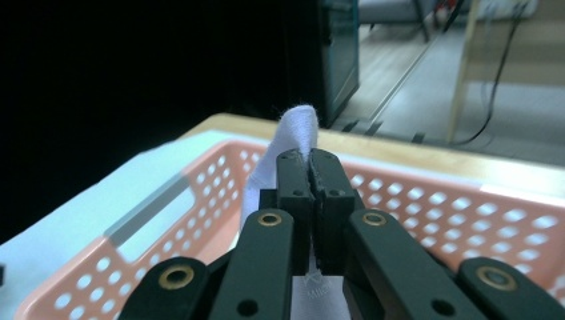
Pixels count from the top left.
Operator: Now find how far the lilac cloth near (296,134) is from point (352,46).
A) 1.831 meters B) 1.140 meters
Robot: A)
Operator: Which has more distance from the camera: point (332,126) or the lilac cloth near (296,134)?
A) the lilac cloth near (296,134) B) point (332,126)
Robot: B)
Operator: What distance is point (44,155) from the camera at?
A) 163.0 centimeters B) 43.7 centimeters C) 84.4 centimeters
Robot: C)
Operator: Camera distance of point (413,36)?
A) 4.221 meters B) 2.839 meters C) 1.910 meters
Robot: B)
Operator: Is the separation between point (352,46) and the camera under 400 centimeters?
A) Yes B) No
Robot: A)
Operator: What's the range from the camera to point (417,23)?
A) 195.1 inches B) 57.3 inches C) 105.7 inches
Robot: C)
